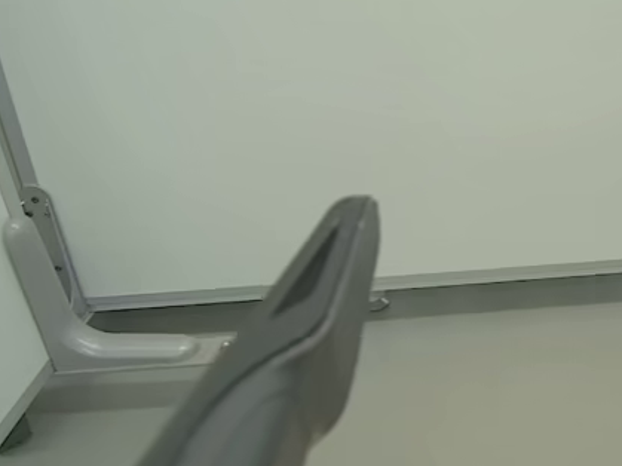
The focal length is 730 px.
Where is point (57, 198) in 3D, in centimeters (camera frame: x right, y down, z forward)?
(-29.3, -4.4, 96.5)

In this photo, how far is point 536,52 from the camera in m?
0.787

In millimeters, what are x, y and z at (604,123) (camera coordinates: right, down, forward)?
(347, -130, 813)

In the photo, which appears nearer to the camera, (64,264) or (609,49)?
(609,49)

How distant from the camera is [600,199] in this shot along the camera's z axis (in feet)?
2.825

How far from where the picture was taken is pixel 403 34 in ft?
2.636

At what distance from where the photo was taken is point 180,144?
0.909m

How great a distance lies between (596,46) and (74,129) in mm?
607

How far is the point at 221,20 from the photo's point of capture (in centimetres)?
82.9

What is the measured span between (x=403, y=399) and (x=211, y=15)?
0.485 metres

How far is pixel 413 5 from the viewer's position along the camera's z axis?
2.581 feet

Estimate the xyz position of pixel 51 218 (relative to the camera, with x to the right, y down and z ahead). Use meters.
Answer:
(-0.299, -0.019, 0.967)

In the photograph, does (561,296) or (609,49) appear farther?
(561,296)

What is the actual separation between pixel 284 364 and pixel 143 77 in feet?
2.747

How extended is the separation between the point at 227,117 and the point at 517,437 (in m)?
0.487

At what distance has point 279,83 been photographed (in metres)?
0.854

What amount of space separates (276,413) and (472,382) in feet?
2.724

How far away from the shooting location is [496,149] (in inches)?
33.46

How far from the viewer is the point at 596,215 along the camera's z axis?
0.872 meters

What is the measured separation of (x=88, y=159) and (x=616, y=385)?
0.675 metres
